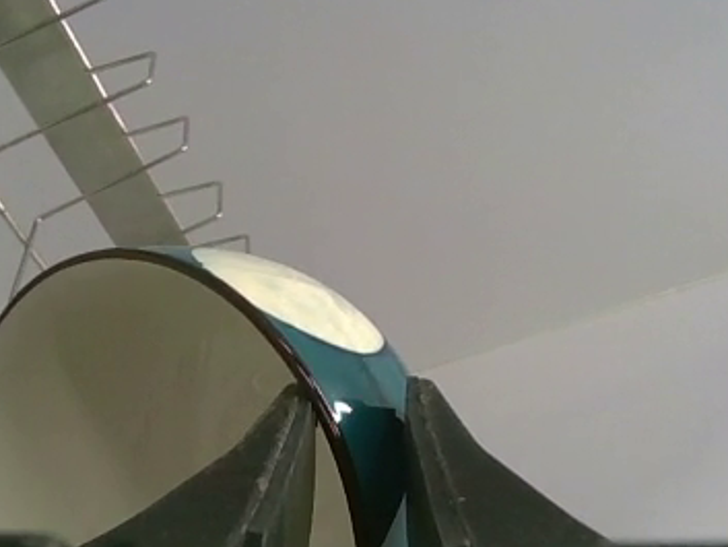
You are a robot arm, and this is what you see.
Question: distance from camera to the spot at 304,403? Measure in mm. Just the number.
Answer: 127

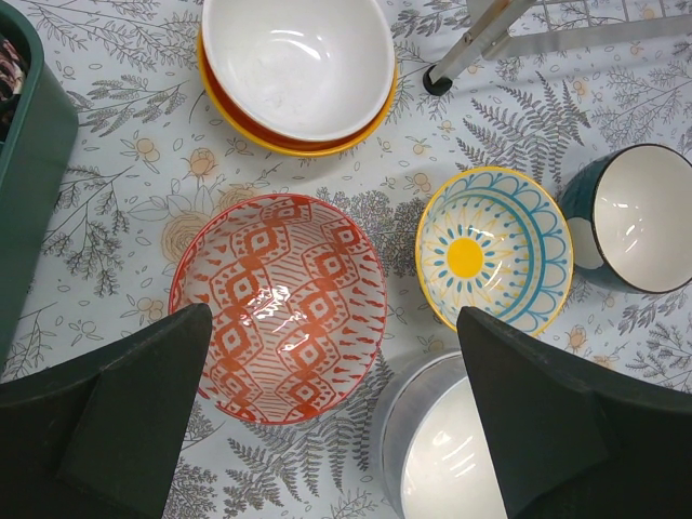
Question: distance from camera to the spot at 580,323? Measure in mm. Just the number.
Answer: 363

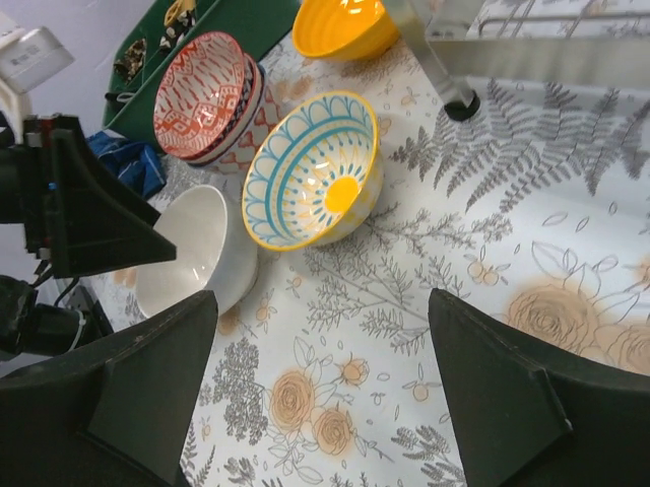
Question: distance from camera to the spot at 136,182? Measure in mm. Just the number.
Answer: 541

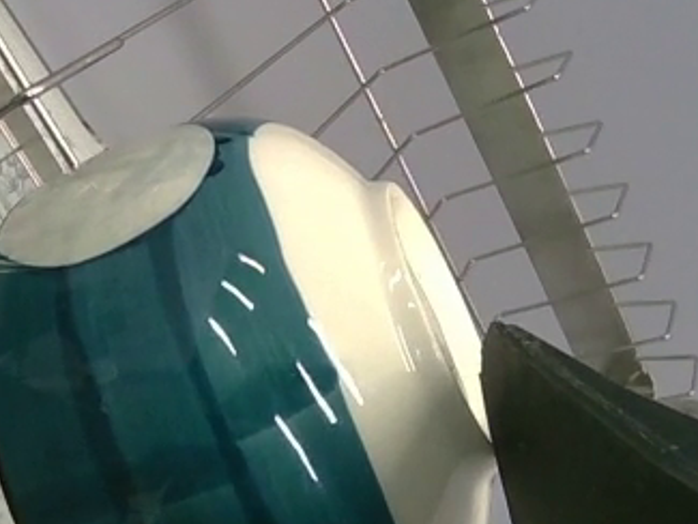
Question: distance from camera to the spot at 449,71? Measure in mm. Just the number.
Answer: 346

